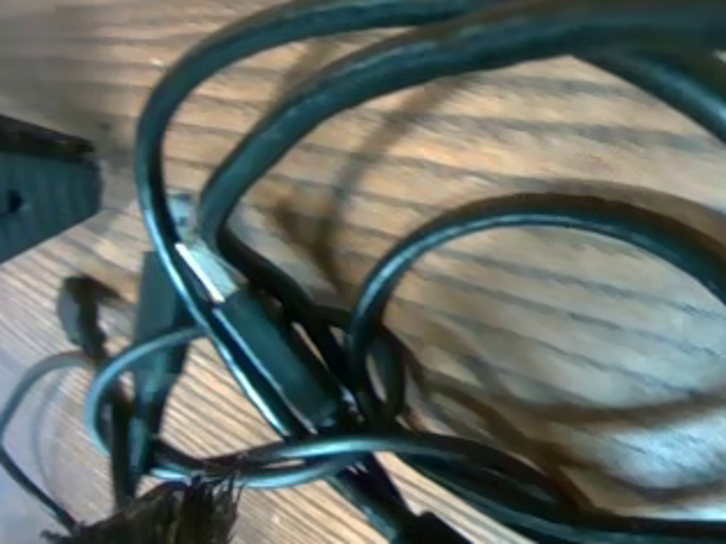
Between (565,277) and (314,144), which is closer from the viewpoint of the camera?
(565,277)

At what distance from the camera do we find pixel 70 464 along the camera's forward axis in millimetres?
301

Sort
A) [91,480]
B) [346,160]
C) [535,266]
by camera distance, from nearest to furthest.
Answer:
[535,266] → [346,160] → [91,480]

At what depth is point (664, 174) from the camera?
9.8 cm

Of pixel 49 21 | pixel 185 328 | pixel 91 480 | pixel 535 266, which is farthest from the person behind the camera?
pixel 91 480

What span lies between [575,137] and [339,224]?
56mm

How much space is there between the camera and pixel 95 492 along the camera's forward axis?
0.967 ft

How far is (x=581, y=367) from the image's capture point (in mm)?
120

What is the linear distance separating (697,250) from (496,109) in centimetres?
3.7

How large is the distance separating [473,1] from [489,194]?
0.100 feet

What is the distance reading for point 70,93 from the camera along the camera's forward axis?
20.0 cm

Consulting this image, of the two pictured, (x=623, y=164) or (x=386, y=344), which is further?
(x=386, y=344)

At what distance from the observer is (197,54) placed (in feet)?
0.49

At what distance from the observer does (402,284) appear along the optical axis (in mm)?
142

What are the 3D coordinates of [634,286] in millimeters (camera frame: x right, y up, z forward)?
(41, -2, 108)

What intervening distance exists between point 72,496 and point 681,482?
0.851ft

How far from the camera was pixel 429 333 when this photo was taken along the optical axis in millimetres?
142

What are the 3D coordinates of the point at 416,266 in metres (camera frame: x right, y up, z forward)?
(0.010, 0.001, 0.138)

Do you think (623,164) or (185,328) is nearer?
(623,164)

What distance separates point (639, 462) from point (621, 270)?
0.112ft

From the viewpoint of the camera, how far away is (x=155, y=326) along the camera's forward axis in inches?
6.94

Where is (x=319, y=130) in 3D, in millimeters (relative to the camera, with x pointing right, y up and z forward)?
(-8, 27, 143)

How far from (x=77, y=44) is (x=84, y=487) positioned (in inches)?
7.00
